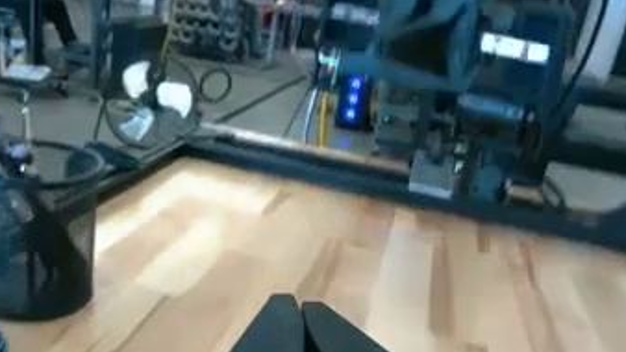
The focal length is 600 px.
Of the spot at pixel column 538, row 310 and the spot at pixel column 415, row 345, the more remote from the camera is the spot at pixel column 538, row 310.
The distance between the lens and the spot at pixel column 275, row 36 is 4469 millimeters.
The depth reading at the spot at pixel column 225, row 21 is 4444 millimeters.
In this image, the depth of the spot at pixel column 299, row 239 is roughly 561 millimeters.
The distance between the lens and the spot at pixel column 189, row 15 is 4460 millimeters.
